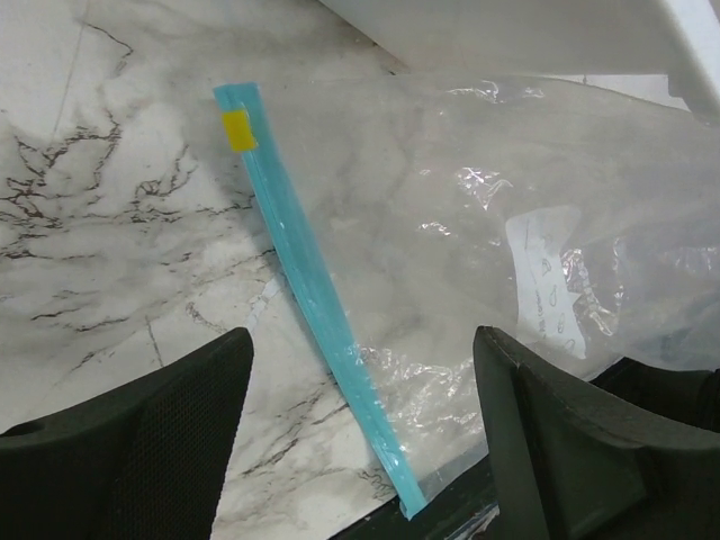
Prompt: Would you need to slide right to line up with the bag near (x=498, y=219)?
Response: Yes

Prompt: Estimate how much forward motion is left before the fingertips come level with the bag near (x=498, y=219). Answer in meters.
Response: 0.142 meters

